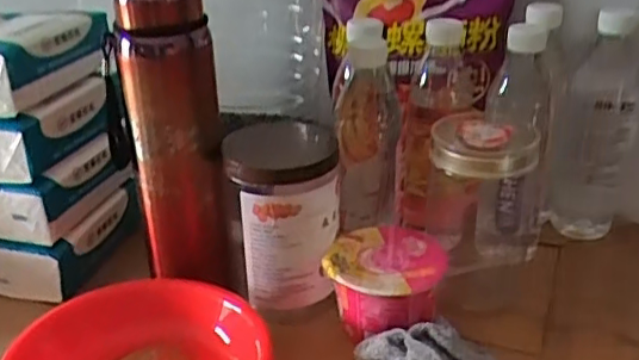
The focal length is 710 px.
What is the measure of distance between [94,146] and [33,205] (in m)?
0.077

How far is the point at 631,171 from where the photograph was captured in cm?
73.4

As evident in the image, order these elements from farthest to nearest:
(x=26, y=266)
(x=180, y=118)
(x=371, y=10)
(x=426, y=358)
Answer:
1. (x=371, y=10)
2. (x=26, y=266)
3. (x=180, y=118)
4. (x=426, y=358)

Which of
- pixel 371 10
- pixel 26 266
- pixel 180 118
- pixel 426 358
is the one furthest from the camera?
pixel 371 10

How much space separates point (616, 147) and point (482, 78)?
5.86 inches

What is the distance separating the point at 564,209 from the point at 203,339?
0.381 meters

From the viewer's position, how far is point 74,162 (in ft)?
2.118

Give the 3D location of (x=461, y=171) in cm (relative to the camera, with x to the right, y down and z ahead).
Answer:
(11.4, -0.7, 57.3)

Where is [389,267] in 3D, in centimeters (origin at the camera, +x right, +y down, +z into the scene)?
(5.6, 7.0, 57.1)

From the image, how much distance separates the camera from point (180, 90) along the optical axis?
0.558m

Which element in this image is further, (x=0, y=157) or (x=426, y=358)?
(x=0, y=157)

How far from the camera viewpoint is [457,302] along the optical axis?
604 mm

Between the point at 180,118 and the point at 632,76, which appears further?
the point at 632,76

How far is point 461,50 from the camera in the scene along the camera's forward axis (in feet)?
2.184

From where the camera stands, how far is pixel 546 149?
677mm

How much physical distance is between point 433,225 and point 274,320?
236 millimetres

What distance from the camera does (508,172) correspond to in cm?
56.2

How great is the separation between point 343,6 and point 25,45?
0.306m

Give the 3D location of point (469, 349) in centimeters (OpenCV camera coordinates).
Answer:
(11.0, 12.5, 52.6)

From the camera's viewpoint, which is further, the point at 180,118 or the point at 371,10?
the point at 371,10

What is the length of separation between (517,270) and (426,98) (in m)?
0.181

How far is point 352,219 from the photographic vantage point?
70.9 centimetres

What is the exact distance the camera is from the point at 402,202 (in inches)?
28.50
